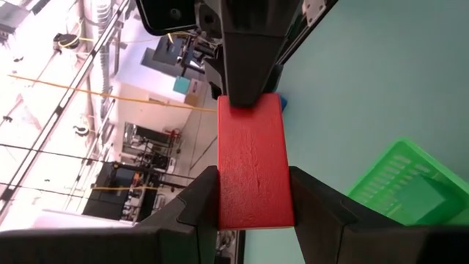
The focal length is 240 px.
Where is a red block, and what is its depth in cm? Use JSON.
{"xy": [256, 207], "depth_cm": 9.1}
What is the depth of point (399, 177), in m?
0.227
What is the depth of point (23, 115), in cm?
312.0
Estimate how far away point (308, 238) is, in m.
0.084
